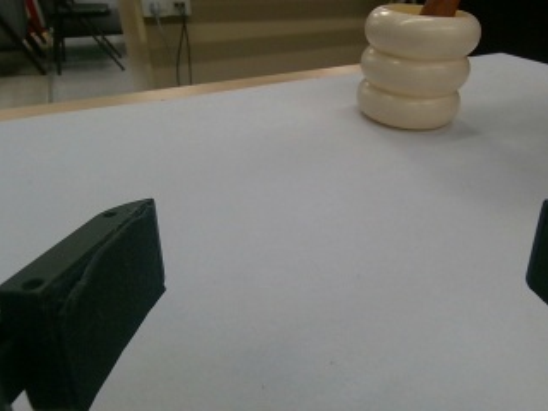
[request] Is the point at x=216, y=370 out past 30 centimeters from the camera?
[reply] No.
[request] Is it the point at x=247, y=268 or the cup that's farther from the camera? Tell me briefly.
[reply] The cup, it's more distant.
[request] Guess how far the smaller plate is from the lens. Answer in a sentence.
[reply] I'd need a view that shows the smaller plate, and this one doesn't.
[request] Calculate the distance from the point at x=511, y=96 to the point at x=531, y=382. Tell me briefly.
[reply] ~41.0 centimeters
